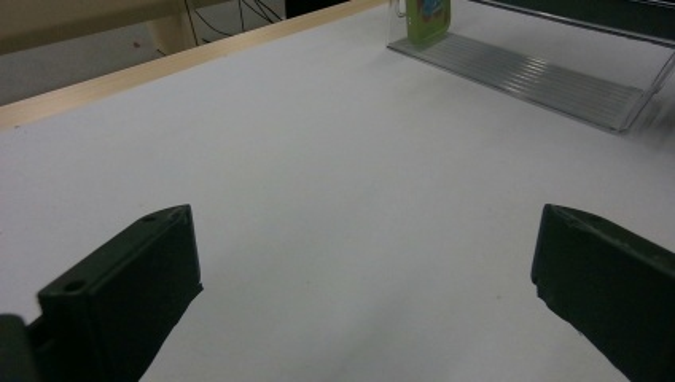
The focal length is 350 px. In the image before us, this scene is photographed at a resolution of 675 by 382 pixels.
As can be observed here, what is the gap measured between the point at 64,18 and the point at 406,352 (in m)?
1.61

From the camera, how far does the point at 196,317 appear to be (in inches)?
6.72

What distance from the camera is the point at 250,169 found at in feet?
0.82

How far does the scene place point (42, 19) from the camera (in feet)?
3.88

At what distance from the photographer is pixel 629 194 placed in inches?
9.49

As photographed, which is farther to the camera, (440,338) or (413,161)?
(413,161)

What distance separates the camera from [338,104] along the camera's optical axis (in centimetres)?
31.9

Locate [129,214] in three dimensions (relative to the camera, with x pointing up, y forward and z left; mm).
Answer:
(-14, 217, 132)

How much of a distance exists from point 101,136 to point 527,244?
32.0 centimetres

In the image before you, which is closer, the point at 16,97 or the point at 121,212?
the point at 121,212

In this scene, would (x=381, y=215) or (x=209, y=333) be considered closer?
(x=209, y=333)

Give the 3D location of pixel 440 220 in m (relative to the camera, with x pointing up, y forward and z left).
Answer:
(-0.019, 0.221, -0.066)

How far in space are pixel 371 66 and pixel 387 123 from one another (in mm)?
110

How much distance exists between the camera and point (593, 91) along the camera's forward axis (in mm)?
337

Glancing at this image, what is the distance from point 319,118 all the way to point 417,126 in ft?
0.28

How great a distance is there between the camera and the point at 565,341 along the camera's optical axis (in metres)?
0.17

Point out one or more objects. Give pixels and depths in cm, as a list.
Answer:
- stand [542,78]: 35.3 cm

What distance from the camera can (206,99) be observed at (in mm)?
319
